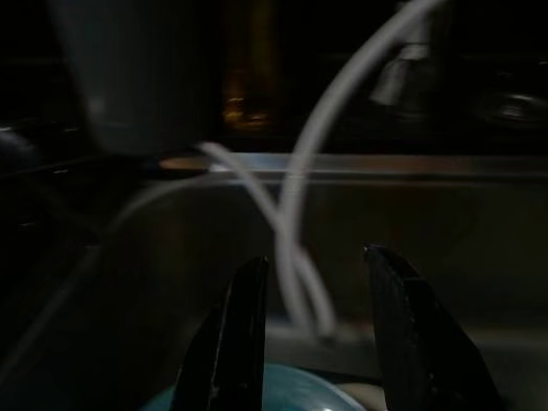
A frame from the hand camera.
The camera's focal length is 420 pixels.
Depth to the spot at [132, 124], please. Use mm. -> roughly 365 millimetres
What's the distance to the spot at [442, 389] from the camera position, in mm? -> roughly 65 millimetres
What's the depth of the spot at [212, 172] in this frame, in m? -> roughly 0.396 metres
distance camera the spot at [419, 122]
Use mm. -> roughly 410 millimetres
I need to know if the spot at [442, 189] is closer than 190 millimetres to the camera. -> no
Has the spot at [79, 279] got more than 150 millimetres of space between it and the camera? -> yes
